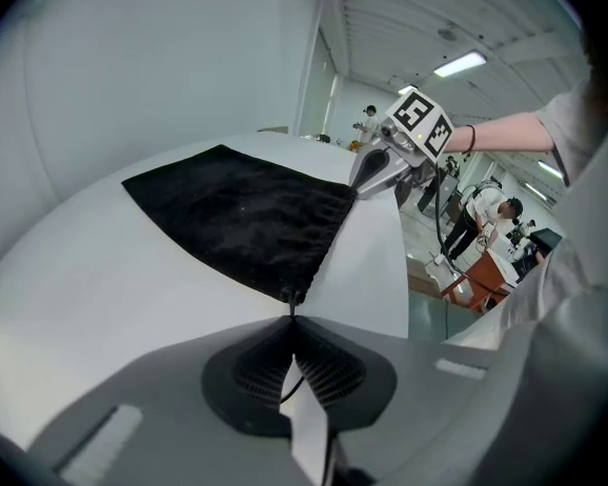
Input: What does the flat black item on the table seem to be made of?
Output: Soft fabric
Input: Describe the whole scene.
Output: A flat black cloth item lies on a white table, with a gripper holding it near one corner and another gripper close to the camera. An arm reaches in from the right beside a white block with black-and-white markers. Behind the table is a bright room where other people are standing near some equipment.
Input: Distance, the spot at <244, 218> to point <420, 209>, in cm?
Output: About 415 cm.
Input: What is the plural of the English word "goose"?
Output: The plural of "goose" is "geese".
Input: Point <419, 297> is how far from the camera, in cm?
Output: About 131 cm.
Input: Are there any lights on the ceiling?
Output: Yes, there are bright lights on the ceiling.
